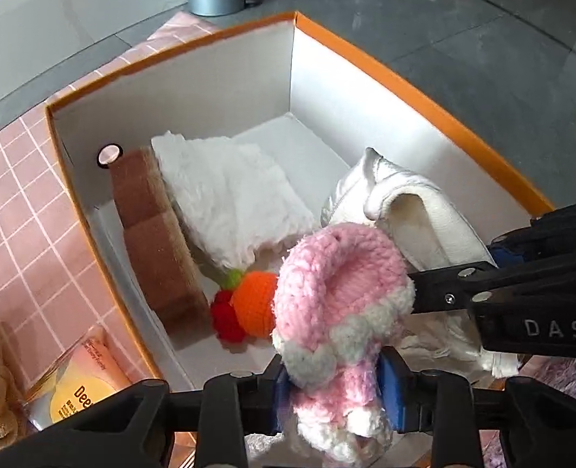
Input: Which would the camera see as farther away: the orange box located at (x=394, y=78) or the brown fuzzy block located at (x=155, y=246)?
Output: orange box
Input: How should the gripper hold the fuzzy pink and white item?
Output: Grip it gently around the middle, since it looks soft and could be squashed.
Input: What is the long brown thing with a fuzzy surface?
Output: It looks like a soft, brown block-shaped object.
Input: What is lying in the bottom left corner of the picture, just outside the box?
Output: It is a shiny packet with orange and yellow colouring.
